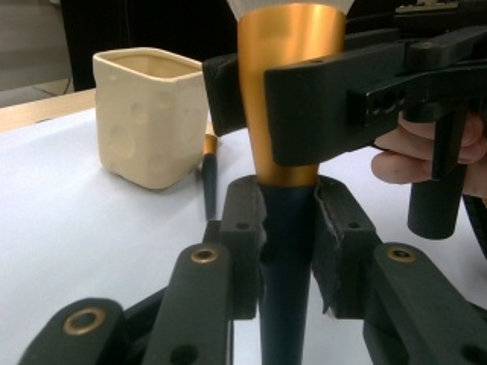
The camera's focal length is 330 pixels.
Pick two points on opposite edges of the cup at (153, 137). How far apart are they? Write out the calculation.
Physical size ≈ 13.7 cm
Edges: (148, 47), (156, 187)
Size in the image = √((156 - 148)² + (187 - 47)²) = 140 px
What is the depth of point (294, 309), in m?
0.089
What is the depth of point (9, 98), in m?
1.357
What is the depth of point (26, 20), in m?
1.310
